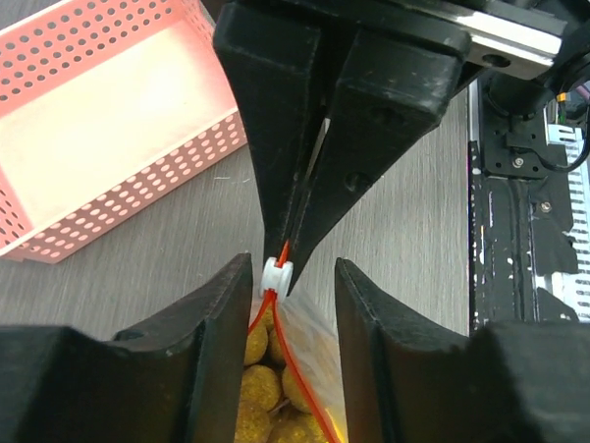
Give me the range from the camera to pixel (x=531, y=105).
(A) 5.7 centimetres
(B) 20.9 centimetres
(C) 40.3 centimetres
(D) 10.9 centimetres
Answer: (C) 40.3 centimetres
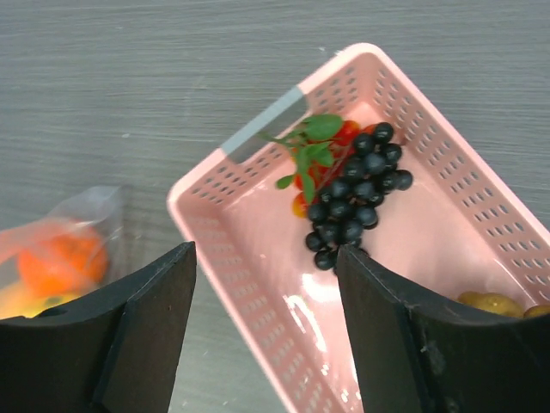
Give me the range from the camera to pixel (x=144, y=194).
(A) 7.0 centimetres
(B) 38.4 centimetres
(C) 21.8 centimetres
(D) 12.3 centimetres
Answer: (B) 38.4 centimetres
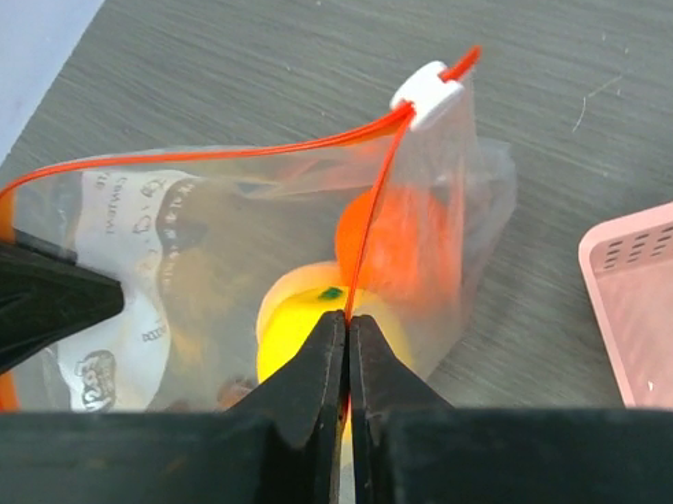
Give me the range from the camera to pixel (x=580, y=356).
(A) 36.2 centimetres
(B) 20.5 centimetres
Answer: (A) 36.2 centimetres
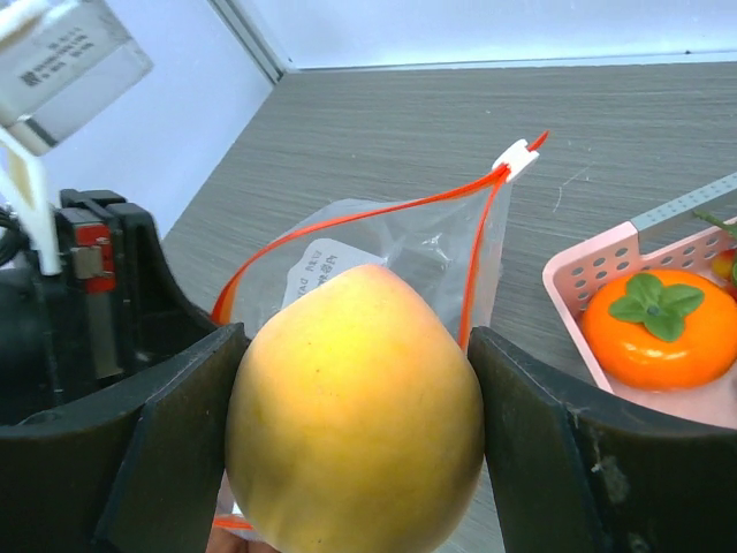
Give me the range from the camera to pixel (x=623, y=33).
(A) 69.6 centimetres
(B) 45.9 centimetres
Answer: (B) 45.9 centimetres
